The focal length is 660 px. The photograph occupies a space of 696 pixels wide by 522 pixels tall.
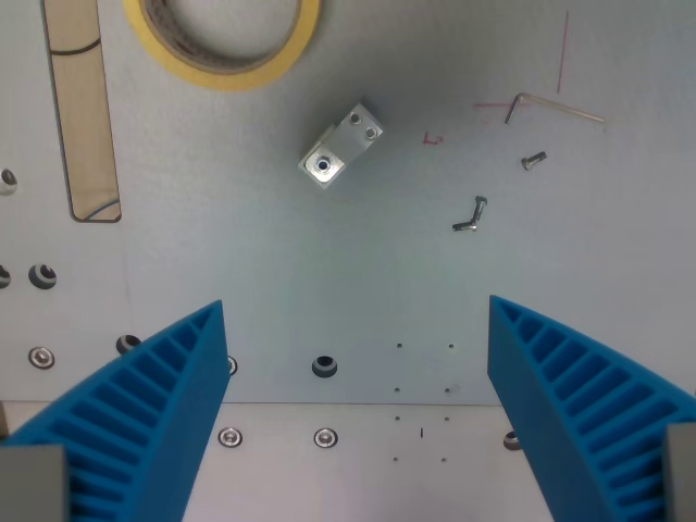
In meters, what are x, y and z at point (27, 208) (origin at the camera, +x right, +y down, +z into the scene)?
(-0.166, -0.031, 0.340)

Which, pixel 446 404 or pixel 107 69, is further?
pixel 446 404

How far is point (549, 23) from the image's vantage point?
30.7 centimetres

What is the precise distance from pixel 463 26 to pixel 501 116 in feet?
0.15

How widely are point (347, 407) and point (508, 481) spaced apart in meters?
0.12

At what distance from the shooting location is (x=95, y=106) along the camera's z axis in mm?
320

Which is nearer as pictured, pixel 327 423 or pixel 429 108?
pixel 429 108

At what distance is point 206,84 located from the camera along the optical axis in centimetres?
28.9

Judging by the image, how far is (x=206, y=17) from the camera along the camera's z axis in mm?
305

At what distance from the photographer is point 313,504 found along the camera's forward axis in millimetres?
427

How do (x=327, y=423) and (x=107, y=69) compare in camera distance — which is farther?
(x=327, y=423)

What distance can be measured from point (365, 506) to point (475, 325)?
0.15 metres

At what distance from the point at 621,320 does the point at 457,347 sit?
9.3cm

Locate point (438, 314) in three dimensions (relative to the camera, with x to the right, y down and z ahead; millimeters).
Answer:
(49, 26, 371)

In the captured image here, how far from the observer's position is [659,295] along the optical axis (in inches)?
14.47

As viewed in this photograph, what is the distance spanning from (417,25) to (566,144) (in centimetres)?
9.5

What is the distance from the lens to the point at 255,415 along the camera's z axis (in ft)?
1.31

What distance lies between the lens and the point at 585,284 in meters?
0.36

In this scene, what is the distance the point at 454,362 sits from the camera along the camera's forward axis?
1.260 ft

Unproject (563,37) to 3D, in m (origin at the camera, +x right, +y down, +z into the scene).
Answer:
(0.099, -0.108, 0.310)

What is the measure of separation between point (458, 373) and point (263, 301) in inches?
4.79
